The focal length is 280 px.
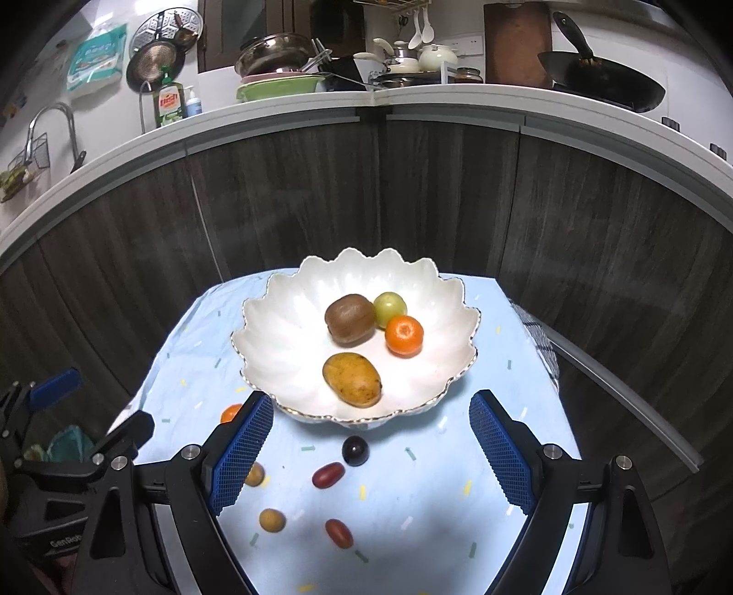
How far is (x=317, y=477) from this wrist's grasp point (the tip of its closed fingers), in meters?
0.156

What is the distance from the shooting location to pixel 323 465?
0.814 feet

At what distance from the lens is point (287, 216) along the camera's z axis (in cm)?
60.1

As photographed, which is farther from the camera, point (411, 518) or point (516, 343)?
point (516, 343)

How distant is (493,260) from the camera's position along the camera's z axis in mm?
494

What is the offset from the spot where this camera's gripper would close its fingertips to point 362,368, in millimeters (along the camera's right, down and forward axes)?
(-11, 17, 160)

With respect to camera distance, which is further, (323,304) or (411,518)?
(323,304)

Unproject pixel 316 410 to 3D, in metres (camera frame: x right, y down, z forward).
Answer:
(-0.058, 0.098, 0.280)

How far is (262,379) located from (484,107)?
0.512 metres

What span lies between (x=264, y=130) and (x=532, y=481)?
640 mm

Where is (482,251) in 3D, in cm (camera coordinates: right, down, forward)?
(21.3, -12.6, 50.8)

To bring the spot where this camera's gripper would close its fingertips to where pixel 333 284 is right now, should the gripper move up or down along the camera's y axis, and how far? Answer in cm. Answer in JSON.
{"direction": "up", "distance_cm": 8.5}

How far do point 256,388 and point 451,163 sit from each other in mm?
498

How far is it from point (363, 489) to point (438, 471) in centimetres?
7.3

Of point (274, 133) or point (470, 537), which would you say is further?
point (274, 133)

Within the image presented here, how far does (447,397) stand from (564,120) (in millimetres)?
405

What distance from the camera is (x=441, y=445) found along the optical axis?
0.844 feet

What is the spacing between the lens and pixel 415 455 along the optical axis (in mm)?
253

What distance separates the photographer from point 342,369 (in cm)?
29.3

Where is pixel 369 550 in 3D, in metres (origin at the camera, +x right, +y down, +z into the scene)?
(-0.002, 0.199, 0.179)

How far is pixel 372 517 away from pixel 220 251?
0.575 metres

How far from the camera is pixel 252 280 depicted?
1.643 feet

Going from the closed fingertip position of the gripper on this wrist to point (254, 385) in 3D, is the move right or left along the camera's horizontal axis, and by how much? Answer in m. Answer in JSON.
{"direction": "left", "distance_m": 0.112}

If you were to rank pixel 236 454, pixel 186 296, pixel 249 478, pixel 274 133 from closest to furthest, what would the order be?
1. pixel 236 454
2. pixel 249 478
3. pixel 274 133
4. pixel 186 296

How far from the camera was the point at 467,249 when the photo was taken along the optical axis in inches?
21.19

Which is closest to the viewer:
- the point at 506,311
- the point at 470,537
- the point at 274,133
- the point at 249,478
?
the point at 470,537

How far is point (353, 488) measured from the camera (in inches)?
9.01
